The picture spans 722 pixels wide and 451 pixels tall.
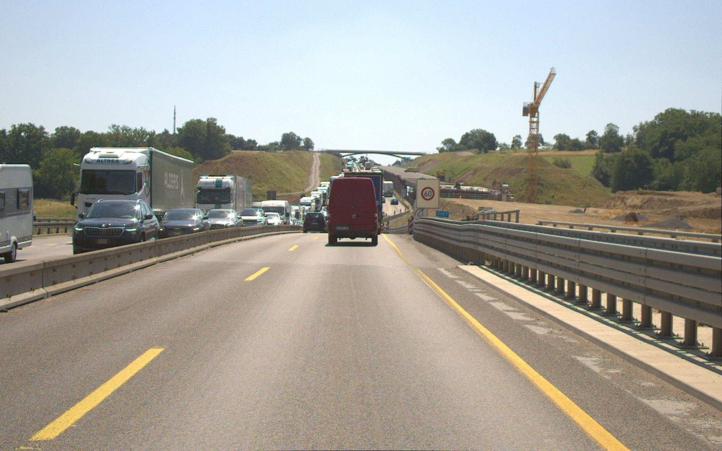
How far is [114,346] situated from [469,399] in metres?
5.00

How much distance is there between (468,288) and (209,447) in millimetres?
16042

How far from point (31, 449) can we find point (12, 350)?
5580 mm

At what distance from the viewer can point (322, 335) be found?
49.6 feet

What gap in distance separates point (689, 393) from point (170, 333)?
22.0ft

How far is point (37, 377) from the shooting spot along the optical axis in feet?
37.0

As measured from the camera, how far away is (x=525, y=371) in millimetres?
12038

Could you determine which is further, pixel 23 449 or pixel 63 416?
pixel 63 416

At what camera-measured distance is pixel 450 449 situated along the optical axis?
815 cm

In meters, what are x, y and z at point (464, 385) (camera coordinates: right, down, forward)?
(0.92, 1.43, 11.23)

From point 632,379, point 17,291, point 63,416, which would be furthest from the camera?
point 17,291

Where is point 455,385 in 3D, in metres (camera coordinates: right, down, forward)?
(0.84, 1.41, 11.15)

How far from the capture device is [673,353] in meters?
13.1

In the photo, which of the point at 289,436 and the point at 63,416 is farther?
the point at 63,416

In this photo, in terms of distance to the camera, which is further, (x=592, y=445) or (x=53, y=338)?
(x=53, y=338)

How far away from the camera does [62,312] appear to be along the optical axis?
17.8 m

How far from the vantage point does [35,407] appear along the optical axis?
9614 mm

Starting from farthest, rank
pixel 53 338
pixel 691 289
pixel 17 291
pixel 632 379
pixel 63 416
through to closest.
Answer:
pixel 17 291 > pixel 53 338 > pixel 691 289 > pixel 632 379 > pixel 63 416

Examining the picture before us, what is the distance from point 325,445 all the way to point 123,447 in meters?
1.28

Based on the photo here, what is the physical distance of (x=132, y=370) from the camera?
1184 centimetres

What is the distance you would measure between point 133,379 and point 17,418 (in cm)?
214

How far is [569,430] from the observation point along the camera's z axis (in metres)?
8.85

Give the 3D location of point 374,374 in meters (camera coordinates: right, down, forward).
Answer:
(0.15, 1.40, 11.84)
